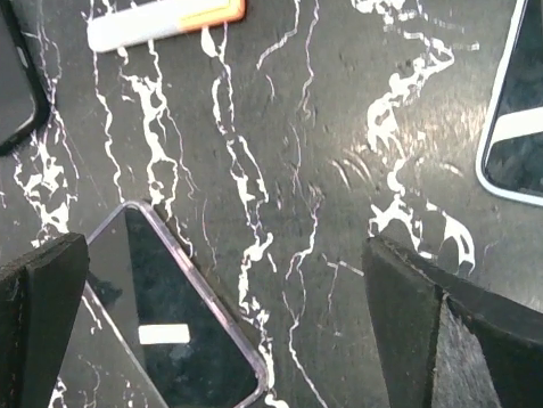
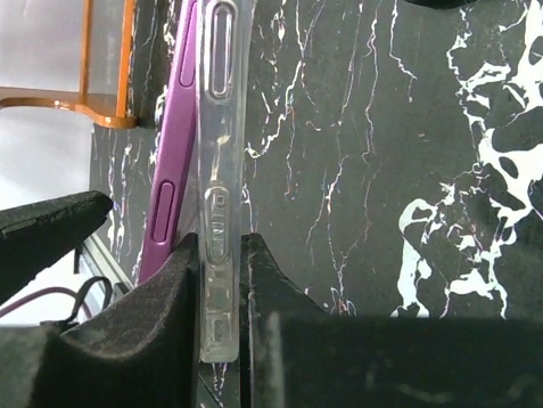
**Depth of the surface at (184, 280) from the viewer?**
Approx. 10.3 cm

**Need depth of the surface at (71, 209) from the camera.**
Approx. 15.5 cm

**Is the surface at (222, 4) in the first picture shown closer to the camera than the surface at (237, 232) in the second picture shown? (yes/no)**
No

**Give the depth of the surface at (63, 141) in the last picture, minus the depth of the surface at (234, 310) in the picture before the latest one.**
37.6 cm

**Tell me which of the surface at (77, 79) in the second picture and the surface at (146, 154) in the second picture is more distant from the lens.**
The surface at (77, 79) in the second picture

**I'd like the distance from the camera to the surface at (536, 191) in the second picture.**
Approx. 18.1 cm

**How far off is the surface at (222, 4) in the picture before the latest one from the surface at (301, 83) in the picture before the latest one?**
Approx. 6.8 cm

